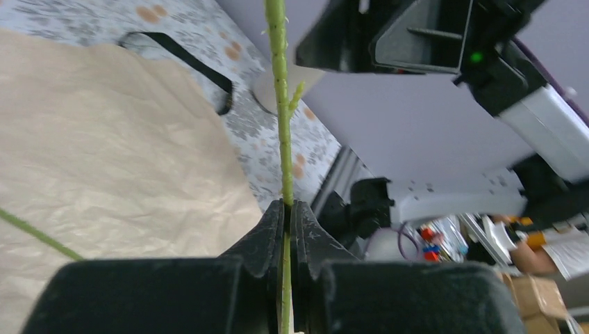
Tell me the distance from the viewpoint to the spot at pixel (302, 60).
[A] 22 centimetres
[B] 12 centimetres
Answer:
A
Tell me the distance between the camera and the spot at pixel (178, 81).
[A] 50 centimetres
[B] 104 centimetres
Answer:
A
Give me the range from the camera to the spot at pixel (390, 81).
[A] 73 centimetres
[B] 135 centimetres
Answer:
A
